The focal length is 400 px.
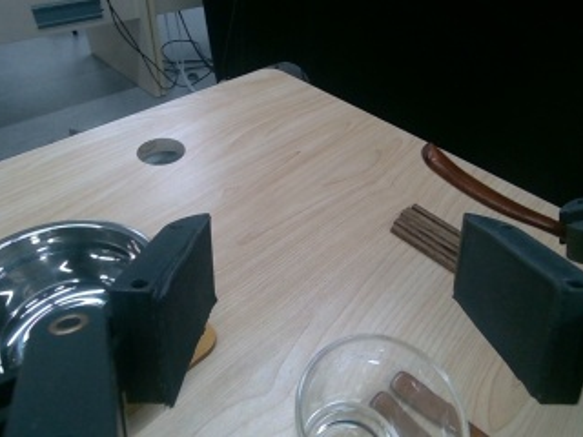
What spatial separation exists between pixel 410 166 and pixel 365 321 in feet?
0.706

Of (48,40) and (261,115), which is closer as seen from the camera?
(261,115)

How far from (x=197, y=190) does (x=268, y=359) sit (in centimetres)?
18.5

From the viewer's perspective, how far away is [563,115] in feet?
3.058

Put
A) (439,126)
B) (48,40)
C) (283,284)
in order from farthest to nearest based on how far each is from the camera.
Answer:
(48,40), (439,126), (283,284)

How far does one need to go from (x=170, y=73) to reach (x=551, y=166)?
1525mm

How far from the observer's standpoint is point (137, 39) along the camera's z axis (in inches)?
58.93

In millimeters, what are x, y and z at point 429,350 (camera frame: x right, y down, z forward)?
(98, 94, 281)

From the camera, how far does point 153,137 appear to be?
0.440 m

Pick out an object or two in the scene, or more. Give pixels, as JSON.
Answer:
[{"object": "drinking glass", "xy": [381, 397]}]

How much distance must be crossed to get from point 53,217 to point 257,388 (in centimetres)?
23.2

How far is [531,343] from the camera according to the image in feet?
0.255

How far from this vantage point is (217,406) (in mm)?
242

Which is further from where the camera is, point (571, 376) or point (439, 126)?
point (439, 126)

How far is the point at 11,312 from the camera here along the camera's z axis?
0.811 ft

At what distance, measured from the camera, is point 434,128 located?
1.226 m

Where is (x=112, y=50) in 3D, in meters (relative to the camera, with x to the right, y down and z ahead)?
(-0.785, -0.739, 1.725)

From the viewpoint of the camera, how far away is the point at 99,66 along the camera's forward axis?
181.5cm
